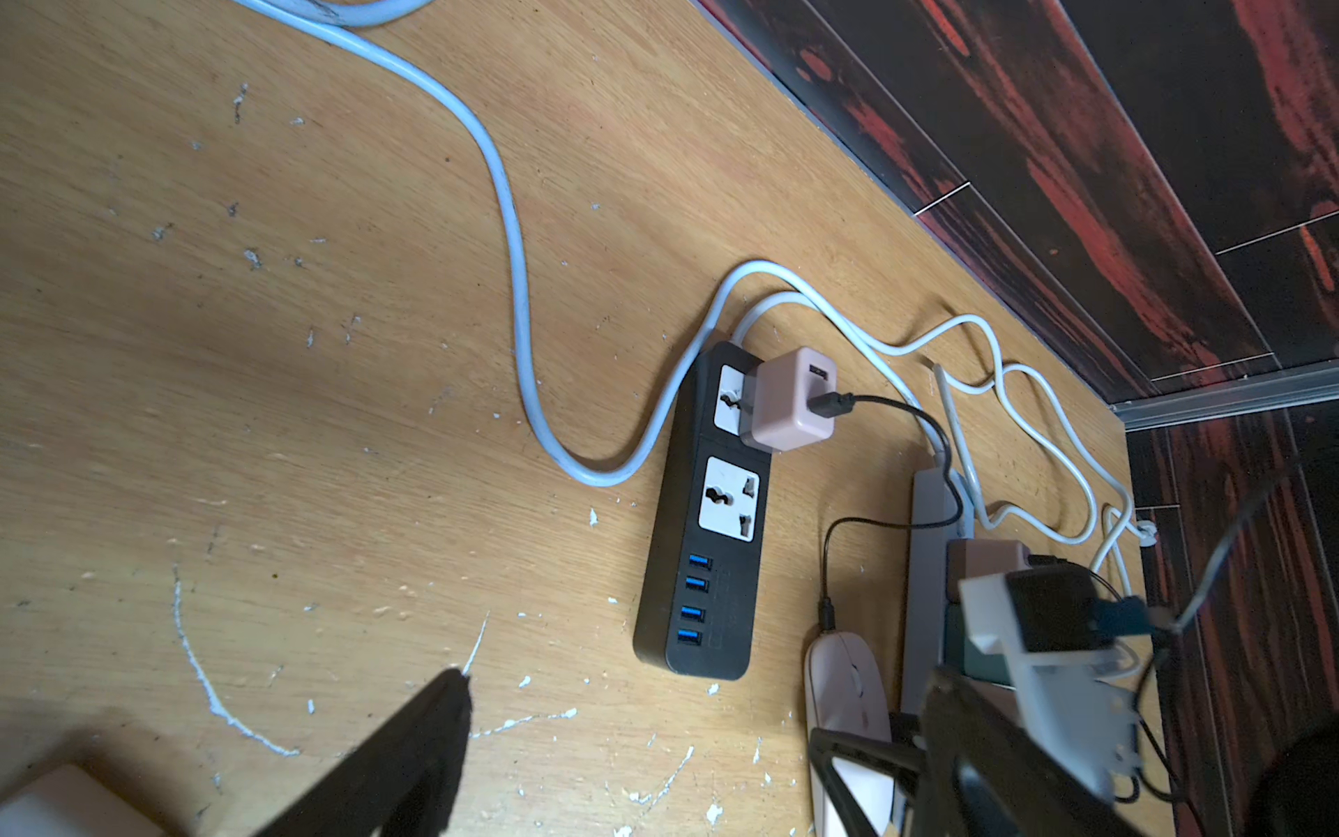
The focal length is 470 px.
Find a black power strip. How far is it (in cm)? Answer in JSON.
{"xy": [699, 588], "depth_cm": 22.4}
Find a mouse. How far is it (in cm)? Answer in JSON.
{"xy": [844, 684], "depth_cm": 27.8}
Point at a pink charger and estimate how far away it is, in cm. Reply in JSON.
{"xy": [797, 376], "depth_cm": 21.9}
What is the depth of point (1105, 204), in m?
0.426
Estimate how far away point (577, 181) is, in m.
0.265
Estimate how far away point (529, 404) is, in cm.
21.9
